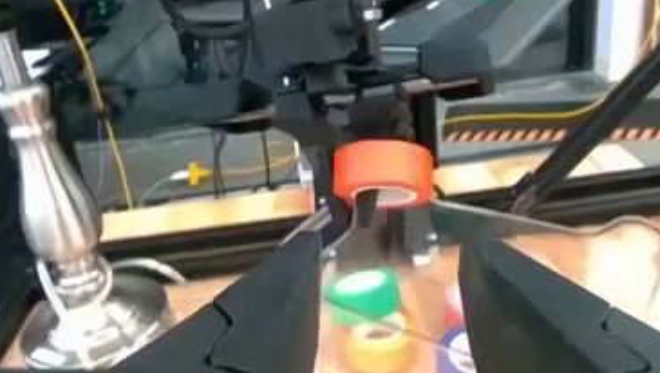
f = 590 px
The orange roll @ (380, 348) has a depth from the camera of 0.464 metres.
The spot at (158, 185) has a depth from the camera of 2.866 metres.
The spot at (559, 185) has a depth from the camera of 0.655 metres.
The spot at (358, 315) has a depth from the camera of 0.472 metres.
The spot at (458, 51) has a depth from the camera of 0.340 metres.
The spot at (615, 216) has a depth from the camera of 0.626 metres.
